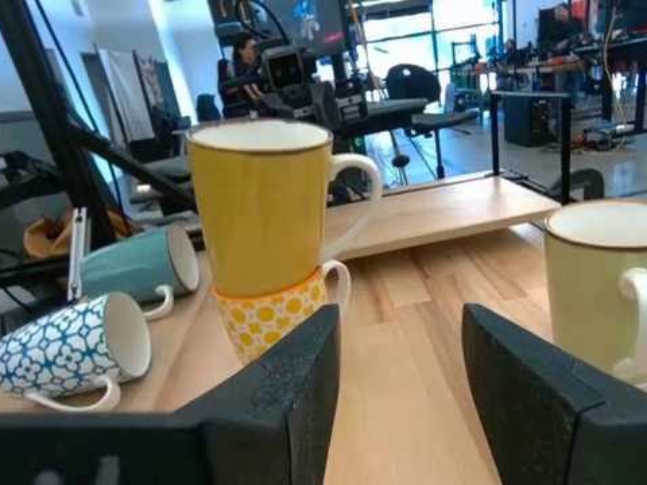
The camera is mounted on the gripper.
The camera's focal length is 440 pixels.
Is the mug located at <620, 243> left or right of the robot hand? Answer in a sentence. The side of the gripper that the mug located at <620, 243> is on is the right.
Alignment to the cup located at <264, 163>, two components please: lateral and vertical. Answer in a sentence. For the TCP to aim directly at the cup located at <264, 163>, the required in-plane correction is 0.069 m left and 0.010 m up.
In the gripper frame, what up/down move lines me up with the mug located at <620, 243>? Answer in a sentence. The up/down move of the end effector in its own frame that lines it up with the mug located at <620, 243> is 0.039 m down.
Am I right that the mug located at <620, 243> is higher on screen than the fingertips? Yes.
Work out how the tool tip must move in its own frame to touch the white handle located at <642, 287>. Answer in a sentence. In the gripper's own frame, the offset from the fingertips to the white handle located at <642, 287> is 0.150 m right, 0.056 m down and 0.131 m forward.
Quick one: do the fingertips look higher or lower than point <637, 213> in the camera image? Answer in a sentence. The fingertips are lower in the camera image.
